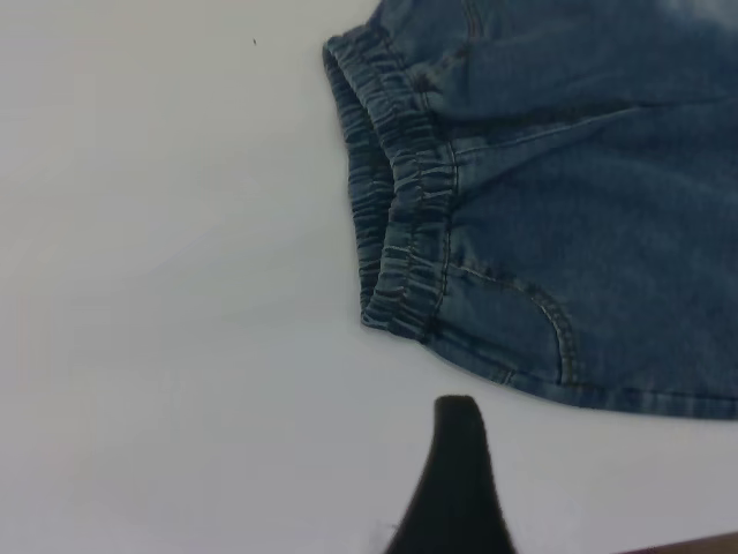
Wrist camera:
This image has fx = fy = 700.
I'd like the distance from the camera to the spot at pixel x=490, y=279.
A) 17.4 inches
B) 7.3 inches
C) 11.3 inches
A

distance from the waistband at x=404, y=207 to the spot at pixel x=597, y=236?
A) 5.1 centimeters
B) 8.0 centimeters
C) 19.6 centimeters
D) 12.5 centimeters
D

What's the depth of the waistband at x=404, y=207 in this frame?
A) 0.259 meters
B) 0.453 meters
B

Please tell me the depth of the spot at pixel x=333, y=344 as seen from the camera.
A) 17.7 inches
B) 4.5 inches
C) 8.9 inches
A

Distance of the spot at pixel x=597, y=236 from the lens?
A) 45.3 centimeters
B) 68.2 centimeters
A

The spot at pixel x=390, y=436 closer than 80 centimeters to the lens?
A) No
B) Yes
B

